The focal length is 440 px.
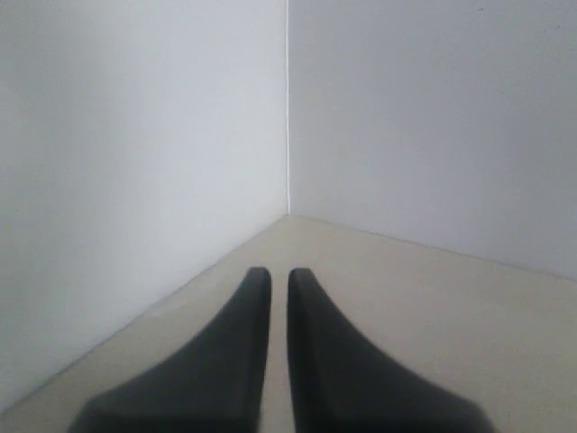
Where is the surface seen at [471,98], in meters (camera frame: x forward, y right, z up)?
(0.566, 0.233, 0.123)

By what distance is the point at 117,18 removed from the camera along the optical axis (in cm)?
42.2

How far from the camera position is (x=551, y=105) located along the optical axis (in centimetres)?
52.4

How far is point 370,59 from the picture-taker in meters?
0.614

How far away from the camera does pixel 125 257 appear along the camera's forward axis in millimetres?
488

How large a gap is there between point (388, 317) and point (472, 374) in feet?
0.352

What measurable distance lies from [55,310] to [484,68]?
21.55 inches

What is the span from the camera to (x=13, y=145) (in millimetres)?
361

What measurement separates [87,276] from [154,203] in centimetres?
10.5

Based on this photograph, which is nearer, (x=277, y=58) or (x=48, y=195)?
(x=48, y=195)

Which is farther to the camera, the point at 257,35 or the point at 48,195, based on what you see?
the point at 257,35

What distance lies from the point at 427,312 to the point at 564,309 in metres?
0.160

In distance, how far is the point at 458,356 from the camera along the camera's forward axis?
0.448 meters

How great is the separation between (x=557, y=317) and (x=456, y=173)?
8.06 inches

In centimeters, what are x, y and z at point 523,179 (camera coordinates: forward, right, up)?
(55.8, 29.5, 2.2)

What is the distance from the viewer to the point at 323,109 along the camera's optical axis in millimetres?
677

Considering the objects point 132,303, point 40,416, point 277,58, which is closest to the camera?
point 40,416

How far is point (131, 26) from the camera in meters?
0.437

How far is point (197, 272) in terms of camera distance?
1.979 ft

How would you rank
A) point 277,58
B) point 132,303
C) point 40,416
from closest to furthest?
point 40,416, point 132,303, point 277,58

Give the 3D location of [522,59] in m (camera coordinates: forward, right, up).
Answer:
(0.526, 0.276, 0.161)

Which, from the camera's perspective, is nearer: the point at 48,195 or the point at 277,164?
the point at 48,195

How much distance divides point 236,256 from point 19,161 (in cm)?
33.2
